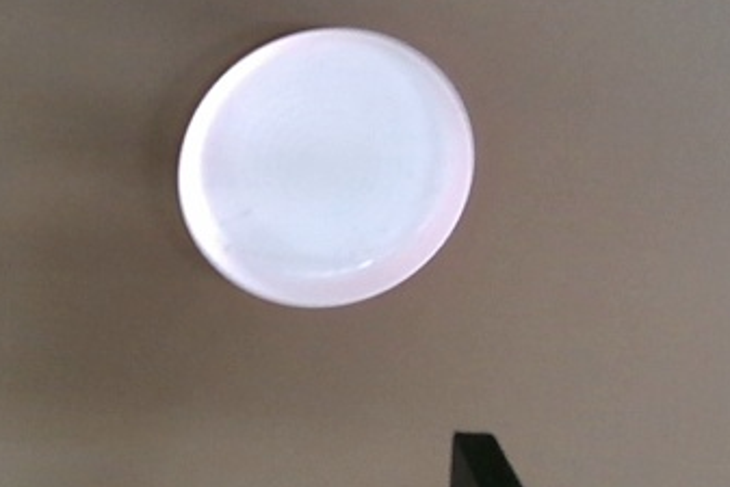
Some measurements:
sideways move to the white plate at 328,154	0.052 m right
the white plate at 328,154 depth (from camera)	0.527 m
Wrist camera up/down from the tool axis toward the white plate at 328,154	up
